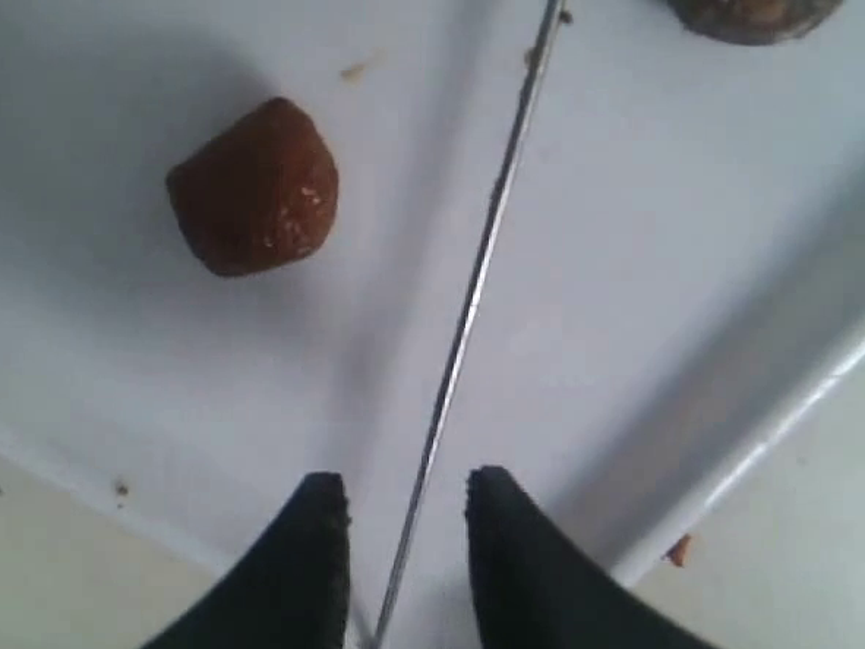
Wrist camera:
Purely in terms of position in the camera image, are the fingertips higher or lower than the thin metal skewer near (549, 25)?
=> lower
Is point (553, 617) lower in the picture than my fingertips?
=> yes
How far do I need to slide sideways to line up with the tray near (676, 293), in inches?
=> right: 1.9 inches
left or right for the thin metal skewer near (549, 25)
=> right
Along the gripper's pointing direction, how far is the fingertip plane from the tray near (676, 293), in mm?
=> 21 millimeters
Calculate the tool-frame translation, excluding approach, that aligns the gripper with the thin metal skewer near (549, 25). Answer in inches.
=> right: 0.9 inches, up: 3.1 inches
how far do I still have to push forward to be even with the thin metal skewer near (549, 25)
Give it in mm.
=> 22 millimeters
